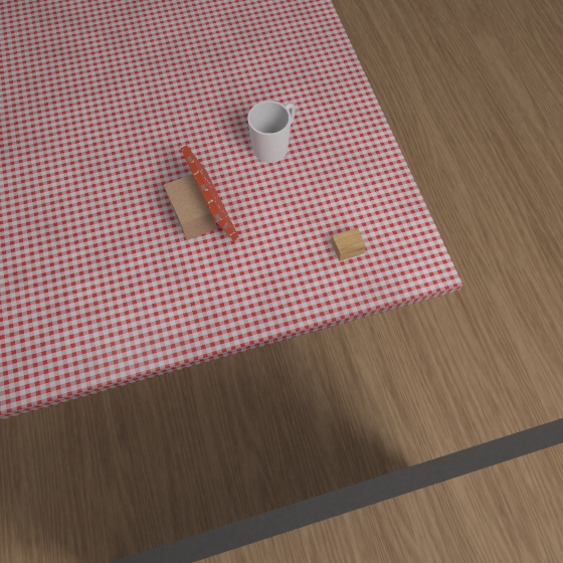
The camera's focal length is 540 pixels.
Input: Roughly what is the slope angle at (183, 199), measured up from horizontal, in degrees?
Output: 0
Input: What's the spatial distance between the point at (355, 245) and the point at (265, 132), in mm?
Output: 293
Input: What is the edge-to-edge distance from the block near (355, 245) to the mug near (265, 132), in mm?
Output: 193
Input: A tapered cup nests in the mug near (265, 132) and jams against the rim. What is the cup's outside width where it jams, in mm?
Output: 68
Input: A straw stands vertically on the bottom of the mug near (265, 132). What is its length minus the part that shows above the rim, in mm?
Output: 80
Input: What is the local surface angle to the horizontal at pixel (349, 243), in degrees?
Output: 0
